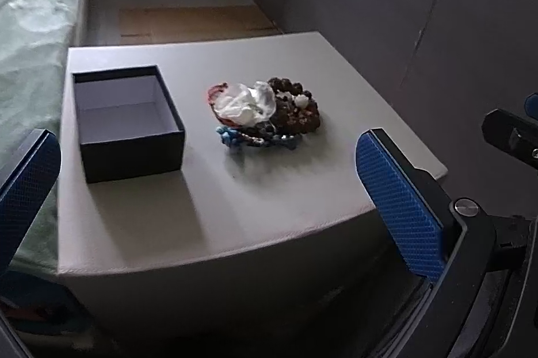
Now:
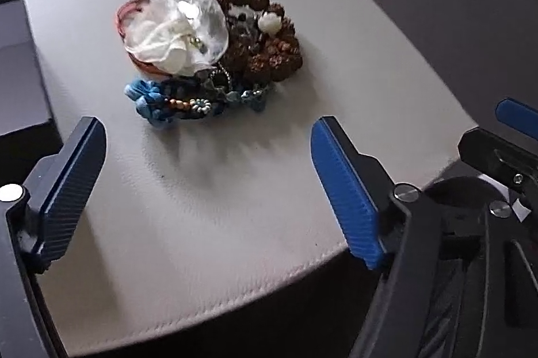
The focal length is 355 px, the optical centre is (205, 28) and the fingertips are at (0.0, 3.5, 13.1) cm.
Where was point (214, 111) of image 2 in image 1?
[266, 144]
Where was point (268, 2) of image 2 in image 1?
[301, 89]
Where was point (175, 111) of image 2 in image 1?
[244, 141]
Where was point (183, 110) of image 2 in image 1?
[248, 141]
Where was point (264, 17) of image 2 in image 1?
[298, 97]
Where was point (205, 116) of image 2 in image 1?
[260, 146]
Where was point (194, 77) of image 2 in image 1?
[254, 127]
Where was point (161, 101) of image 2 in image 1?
[237, 134]
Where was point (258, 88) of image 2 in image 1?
[292, 135]
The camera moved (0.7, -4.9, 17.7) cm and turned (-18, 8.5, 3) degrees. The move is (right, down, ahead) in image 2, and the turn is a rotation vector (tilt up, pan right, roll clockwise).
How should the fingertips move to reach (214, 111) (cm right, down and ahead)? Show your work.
In image 1: (266, 144)
Lens distortion: too large to triangulate
Depth by eye ≈ 22.5 cm
Right of the camera = (x - centre x) × depth / focal length = (214 - 205) × 22.5 / 355 = 0.6 cm
Down from the camera = (y - centre y) × depth / focal length = (111 - 28) × 22.5 / 355 = 5.3 cm
From the fingertips = (right, down, depth) - fingertips = (0.6, 5.3, 22.5) - (0.0, 3.5, 13.1) = (0.6, 1.8, 9.4) cm
Between the fingers? no
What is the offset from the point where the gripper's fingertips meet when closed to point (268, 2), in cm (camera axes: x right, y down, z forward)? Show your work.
In image 1: (301, 89)
Lens distortion: too large to triangulate
Depth by eye ≈ 29.3 cm
Right of the camera = (x - centre x) × depth / focal length = (268 - 205) × 29.3 / 355 = 5.2 cm
Down from the camera = (y - centre y) × depth / focal length = (2 - 28) × 29.3 / 355 = -2.1 cm
From the fingertips = (right, down, depth) - fingertips = (5.2, -2.1, 29.3) - (0.0, 3.5, 13.1) = (5.2, -5.6, 16.2) cm
Between the fingers? no
